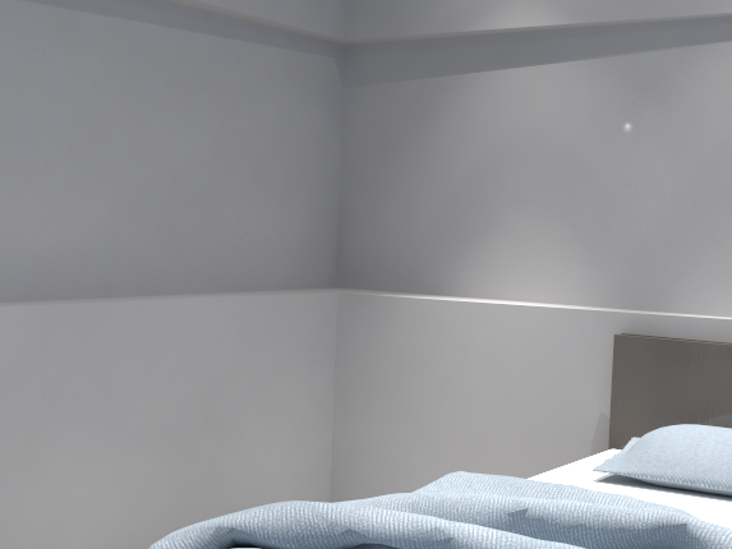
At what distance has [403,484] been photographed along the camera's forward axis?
464cm

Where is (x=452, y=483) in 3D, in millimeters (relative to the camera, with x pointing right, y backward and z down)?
(241, -3167, 573)

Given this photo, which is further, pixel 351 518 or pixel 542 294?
pixel 542 294

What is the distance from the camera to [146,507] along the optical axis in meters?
4.05

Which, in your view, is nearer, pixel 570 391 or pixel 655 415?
pixel 655 415

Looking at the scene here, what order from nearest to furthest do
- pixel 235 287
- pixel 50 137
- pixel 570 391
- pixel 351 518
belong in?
pixel 351 518
pixel 50 137
pixel 570 391
pixel 235 287

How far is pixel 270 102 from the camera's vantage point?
470cm

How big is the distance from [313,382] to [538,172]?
1.25m

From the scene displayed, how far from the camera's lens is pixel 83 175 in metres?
3.95

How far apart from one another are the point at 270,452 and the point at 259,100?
1.42 m

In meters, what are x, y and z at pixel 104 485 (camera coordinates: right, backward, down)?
(-0.88, -3.90, 0.70)

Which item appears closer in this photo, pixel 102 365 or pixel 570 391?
pixel 102 365

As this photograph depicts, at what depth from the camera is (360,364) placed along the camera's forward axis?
473 centimetres

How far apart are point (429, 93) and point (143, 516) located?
2.07 m

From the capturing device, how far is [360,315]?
4.72 meters

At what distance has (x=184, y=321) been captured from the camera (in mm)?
4130

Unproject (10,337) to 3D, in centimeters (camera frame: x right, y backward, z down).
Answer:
(-110, -358, 19)

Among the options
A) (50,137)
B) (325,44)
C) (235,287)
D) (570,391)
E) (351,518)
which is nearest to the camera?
(351,518)

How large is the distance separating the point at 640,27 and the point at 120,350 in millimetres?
2256

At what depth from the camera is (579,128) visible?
14.4 ft

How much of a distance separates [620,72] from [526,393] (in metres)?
1.29

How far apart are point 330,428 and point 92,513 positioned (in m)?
1.20

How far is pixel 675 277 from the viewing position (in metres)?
4.19
